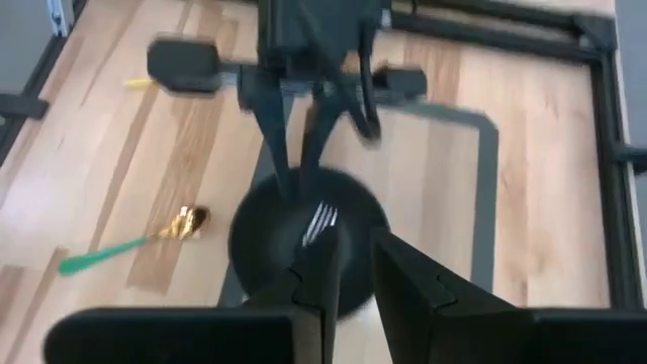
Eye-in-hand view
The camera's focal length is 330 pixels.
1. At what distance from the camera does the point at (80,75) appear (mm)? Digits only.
415
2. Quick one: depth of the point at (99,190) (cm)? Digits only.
37.3
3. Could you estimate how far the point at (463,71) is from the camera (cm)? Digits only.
44.8
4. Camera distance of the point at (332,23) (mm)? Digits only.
176
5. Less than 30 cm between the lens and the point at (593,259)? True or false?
false
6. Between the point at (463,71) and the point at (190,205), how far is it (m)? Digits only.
0.394
